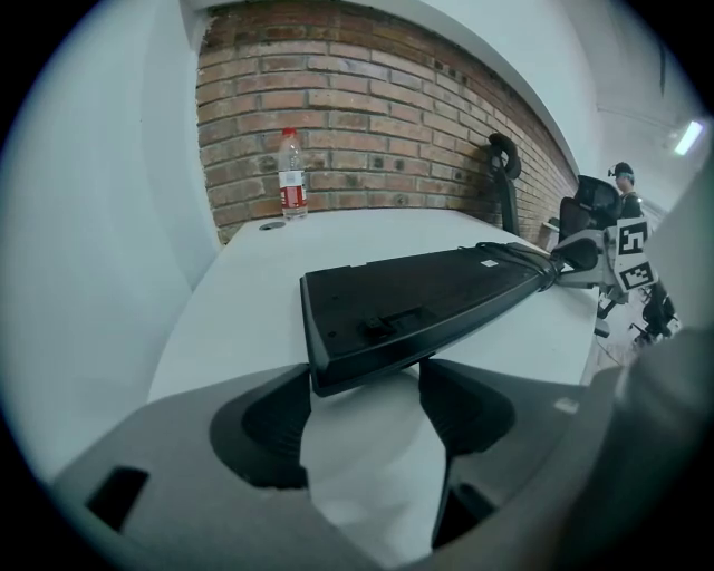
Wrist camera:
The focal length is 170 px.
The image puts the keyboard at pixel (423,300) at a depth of 4 in.
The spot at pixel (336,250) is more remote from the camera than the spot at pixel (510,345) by 6 in.
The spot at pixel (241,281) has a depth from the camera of 7 in.
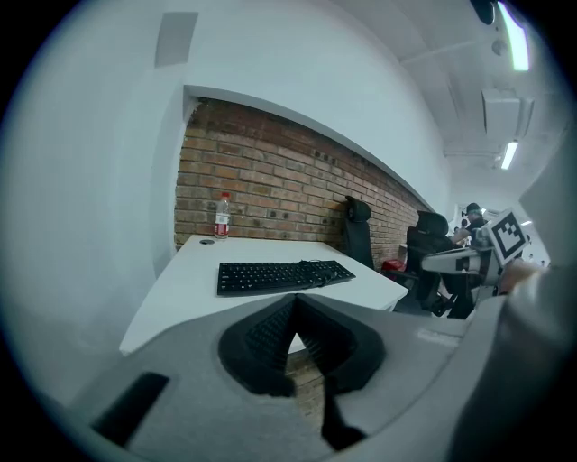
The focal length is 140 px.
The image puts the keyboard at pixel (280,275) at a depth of 15 in.
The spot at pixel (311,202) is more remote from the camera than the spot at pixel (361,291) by 17 in.
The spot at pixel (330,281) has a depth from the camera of 16 in.
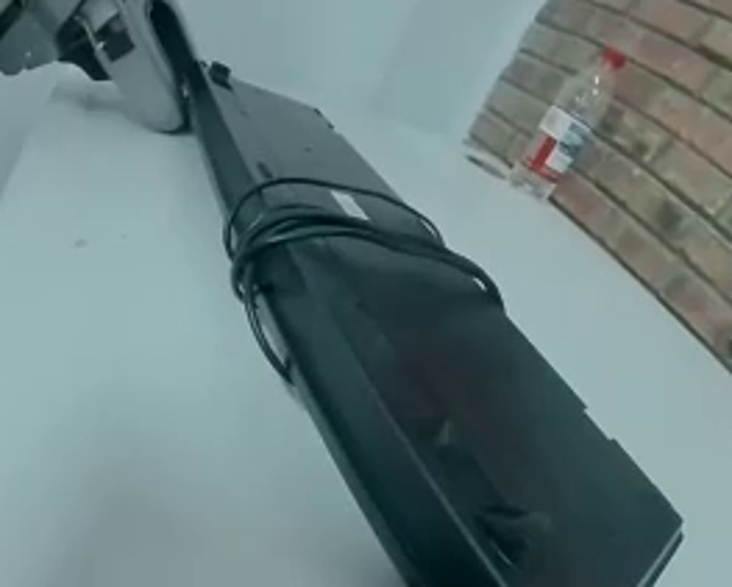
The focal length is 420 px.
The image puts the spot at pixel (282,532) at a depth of 4 in.
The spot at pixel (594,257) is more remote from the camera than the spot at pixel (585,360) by 9 in.
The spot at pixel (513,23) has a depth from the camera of 27 in.
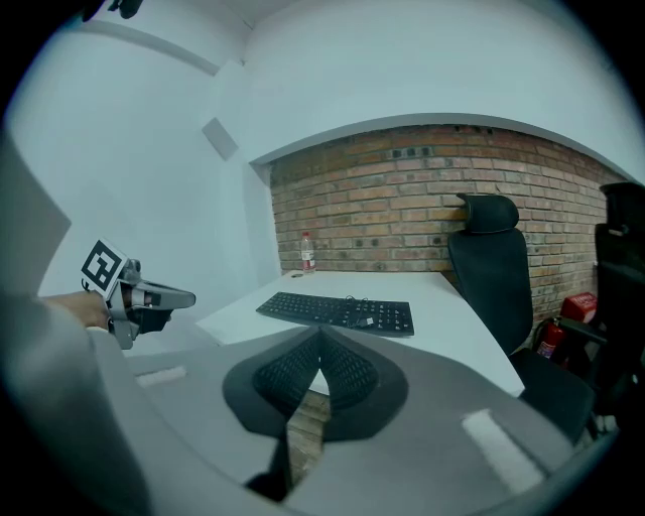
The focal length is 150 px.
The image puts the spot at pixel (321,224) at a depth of 31 in.
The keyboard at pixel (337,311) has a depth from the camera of 15 in.
